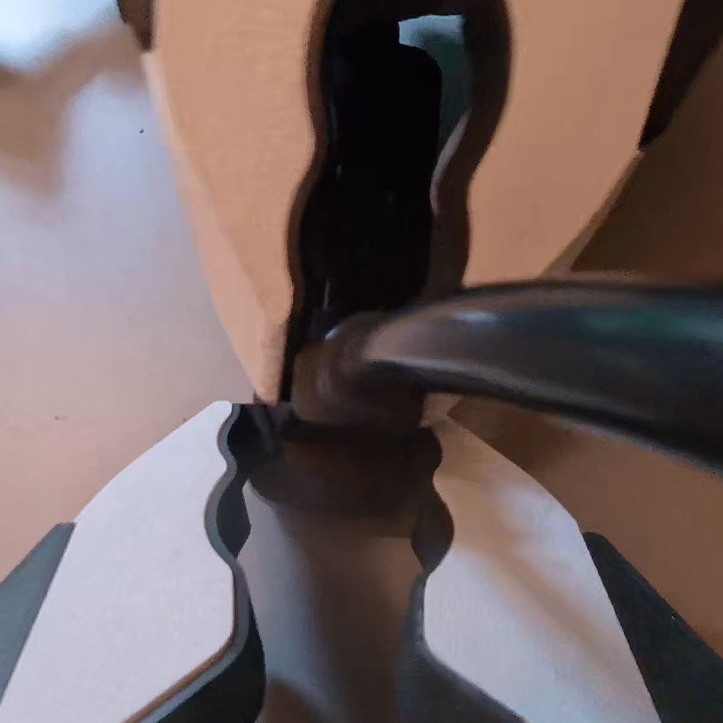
Query: Tell me if the spot at pixel column 523, row 110 is farther away than the strip at column 370, row 184. Reply YES or NO.
Result: NO.
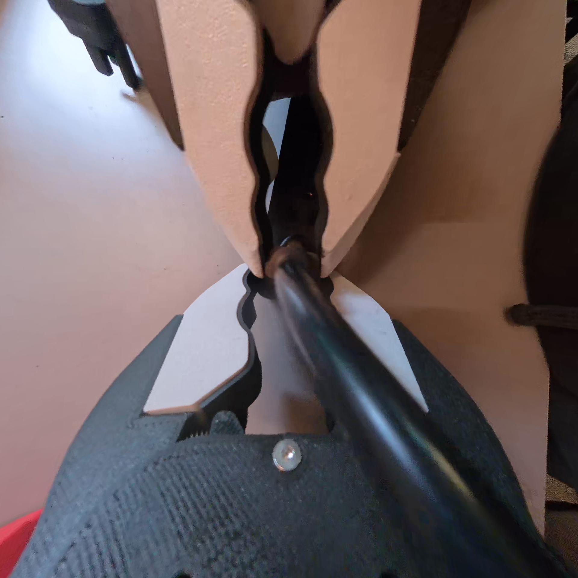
Query: Tell me if the spot at pixel column 413, row 233 is farther away than the plug at column 328, row 343. Reply YES or NO.
Result: YES.
